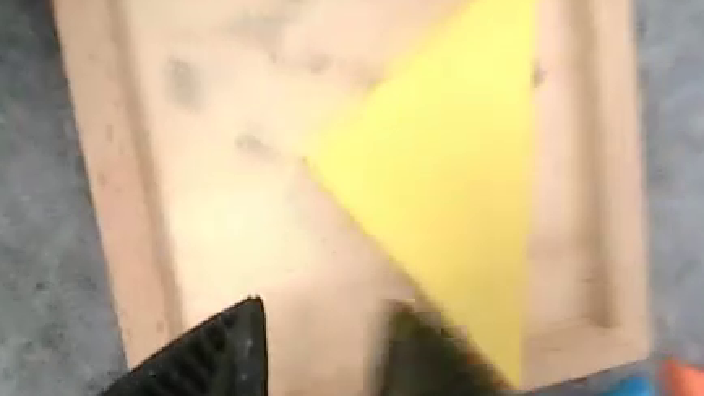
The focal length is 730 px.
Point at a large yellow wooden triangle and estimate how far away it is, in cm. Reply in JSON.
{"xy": [450, 192], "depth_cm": 16.0}
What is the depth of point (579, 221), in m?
0.174
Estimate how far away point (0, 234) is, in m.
0.144
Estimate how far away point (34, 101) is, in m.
0.142
